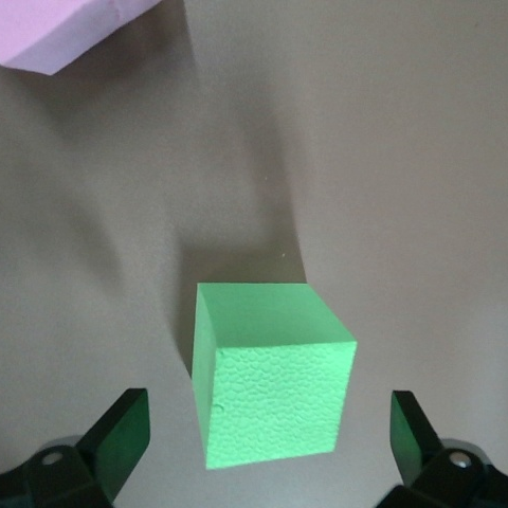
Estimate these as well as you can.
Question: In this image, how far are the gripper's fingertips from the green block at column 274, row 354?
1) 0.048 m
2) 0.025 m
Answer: 2

